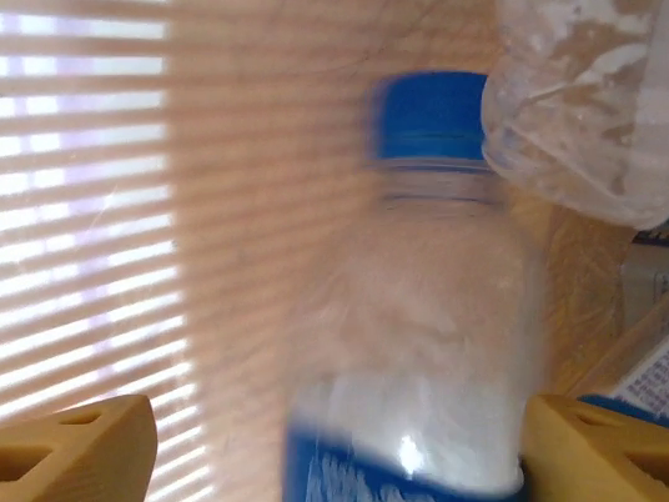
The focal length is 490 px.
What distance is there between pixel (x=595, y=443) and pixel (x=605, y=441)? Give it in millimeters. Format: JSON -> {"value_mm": 2}
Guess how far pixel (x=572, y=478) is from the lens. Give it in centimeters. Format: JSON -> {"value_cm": 7.7}
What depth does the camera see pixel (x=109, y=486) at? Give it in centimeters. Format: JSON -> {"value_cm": 7.9}
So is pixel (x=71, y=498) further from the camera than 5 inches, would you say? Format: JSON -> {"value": false}
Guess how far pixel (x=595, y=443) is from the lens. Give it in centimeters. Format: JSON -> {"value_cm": 7.2}
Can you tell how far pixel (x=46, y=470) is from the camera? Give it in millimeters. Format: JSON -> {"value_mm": 65}
